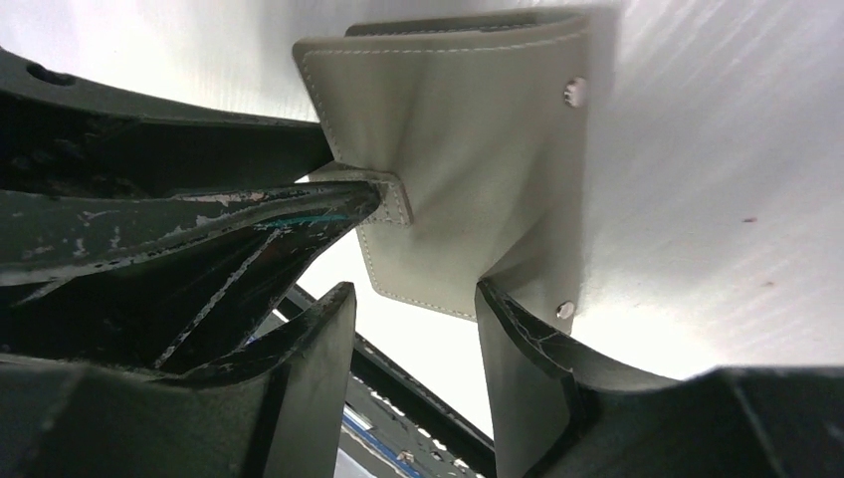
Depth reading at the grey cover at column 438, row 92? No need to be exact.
112 mm
